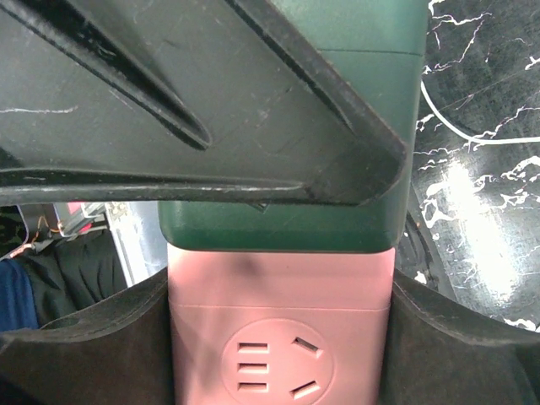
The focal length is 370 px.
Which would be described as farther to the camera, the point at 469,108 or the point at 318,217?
the point at 469,108

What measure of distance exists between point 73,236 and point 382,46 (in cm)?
105.6

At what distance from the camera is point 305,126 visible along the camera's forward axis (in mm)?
60

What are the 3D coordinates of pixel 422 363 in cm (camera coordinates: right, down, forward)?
(3.2, 3.3, 7.3)

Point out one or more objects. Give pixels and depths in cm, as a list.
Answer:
- pink adapter (280, 295): 8.8 cm

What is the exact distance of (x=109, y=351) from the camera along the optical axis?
6.5cm

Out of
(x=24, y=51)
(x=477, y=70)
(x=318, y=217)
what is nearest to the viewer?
(x=24, y=51)

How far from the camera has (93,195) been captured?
65 mm

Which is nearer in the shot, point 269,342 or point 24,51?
point 24,51

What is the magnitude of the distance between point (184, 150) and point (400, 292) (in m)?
0.065

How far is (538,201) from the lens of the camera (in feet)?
0.967

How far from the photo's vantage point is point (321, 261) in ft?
0.280

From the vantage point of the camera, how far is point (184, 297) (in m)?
0.089

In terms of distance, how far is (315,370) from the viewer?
0.301 feet

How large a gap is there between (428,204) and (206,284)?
317mm

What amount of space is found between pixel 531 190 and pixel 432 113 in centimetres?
10.9

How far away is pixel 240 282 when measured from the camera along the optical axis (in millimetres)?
87

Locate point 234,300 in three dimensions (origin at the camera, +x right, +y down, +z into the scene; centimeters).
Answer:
(-0.8, 2.4, 8.9)
